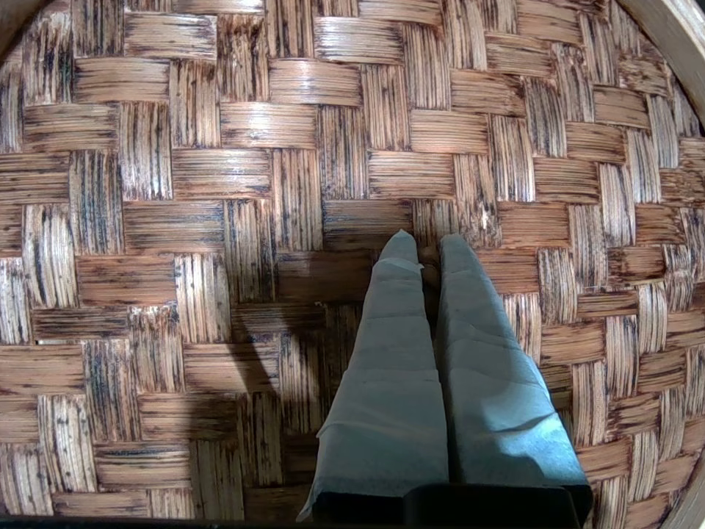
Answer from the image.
From where the picture was taken, the spot at pixel [594, 323] is about 15.2 cm away.
From where the picture was taken, the spot at pixel [429, 124] is about 14.7 cm away.
The camera sees the spot at pixel [416, 148] at a depth of 14.6 cm.
The 3D distance between the spot at pixel [308, 111] and the spot at pixel [609, 226] comes to 10.4 cm.
